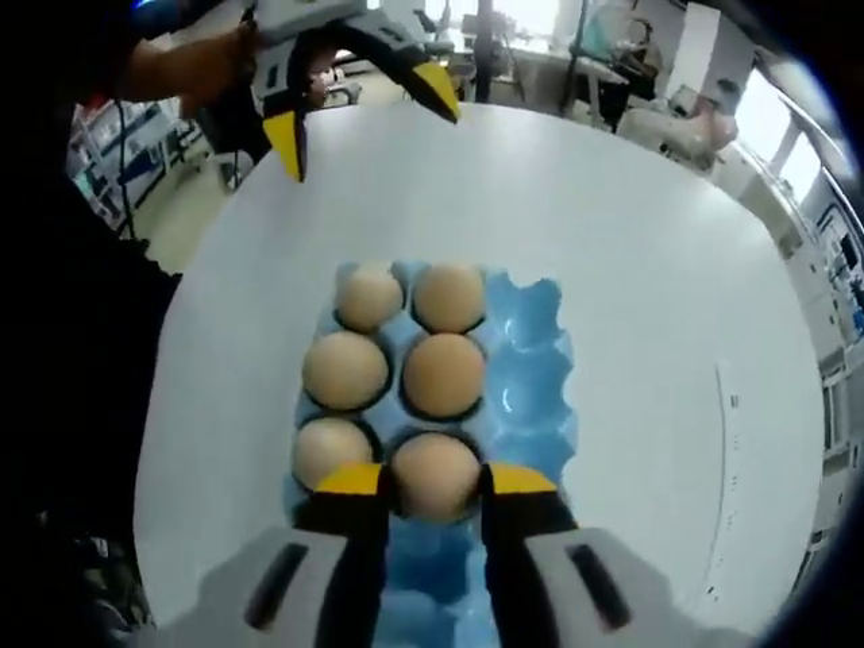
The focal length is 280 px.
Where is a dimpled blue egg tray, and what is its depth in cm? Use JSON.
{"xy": [427, 547], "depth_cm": 10.6}
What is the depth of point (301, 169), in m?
0.12
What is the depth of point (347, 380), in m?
0.12
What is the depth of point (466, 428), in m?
0.12
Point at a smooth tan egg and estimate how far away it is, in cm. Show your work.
Location: (448, 293)
Endpoints: (413, 299), (483, 299)
Span in the image = 483 - 413 = 70 px
Real span ≈ 3.8 cm
Distance = focal length · real span / span in the image = 280 · 3.8 / 70 = 15.2 cm
